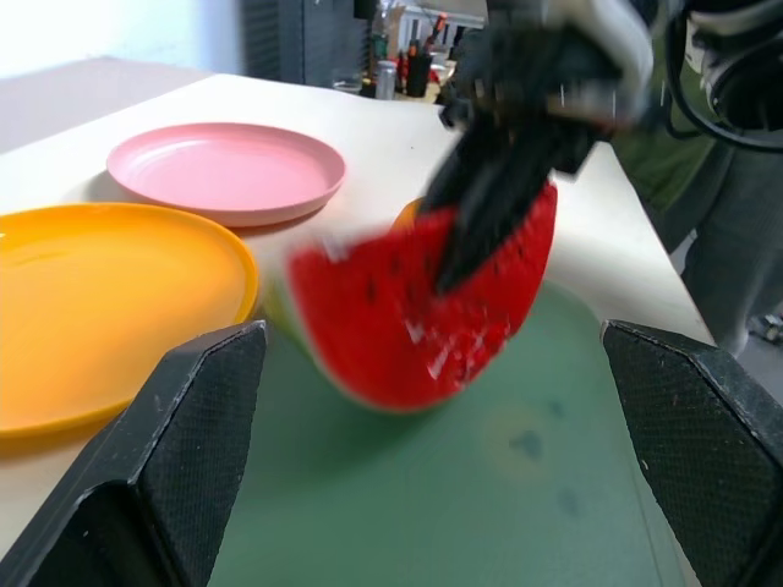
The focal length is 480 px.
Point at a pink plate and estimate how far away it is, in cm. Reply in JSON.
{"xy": [235, 174], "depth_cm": 43.8}
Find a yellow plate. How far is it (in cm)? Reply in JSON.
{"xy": [110, 284], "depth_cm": 28.7}
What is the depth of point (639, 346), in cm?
8.8
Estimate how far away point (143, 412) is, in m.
0.063
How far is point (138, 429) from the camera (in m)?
0.061
